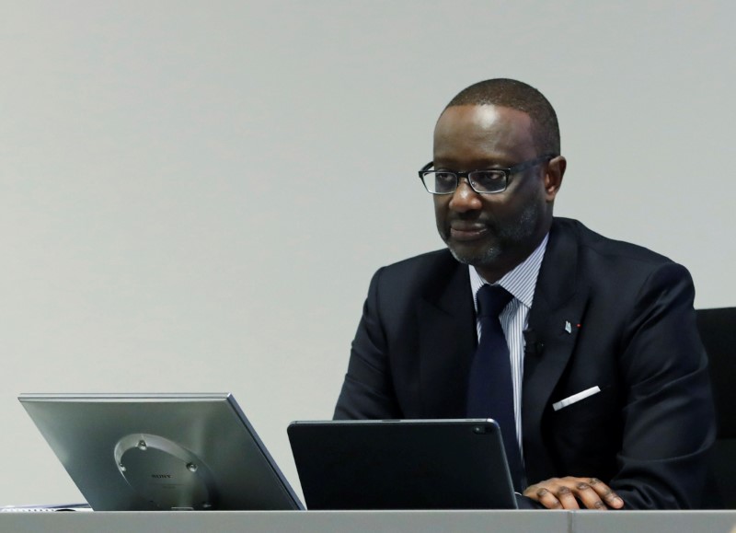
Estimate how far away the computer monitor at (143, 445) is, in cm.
439.0
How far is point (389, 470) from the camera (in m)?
4.314
